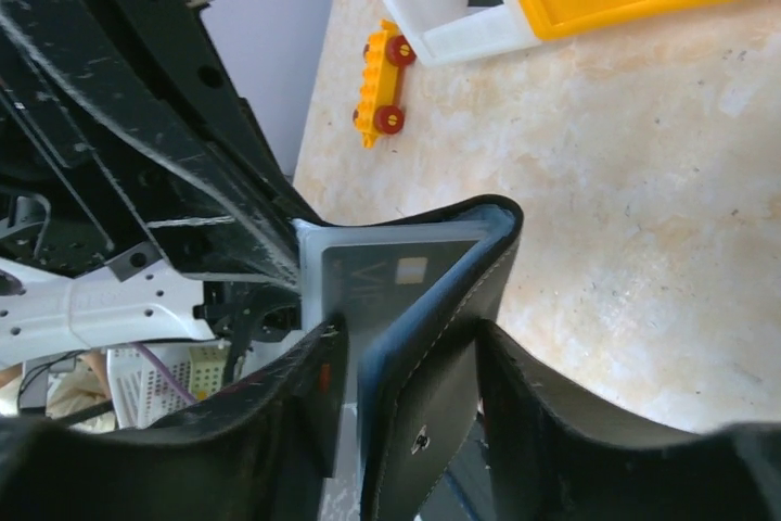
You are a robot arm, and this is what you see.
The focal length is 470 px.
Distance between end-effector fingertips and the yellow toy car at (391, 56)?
I'd put it at 14.2 in.
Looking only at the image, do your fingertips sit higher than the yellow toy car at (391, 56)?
No.
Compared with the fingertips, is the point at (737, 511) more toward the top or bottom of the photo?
The point at (737, 511) is nearer the bottom of the photo than the fingertips.
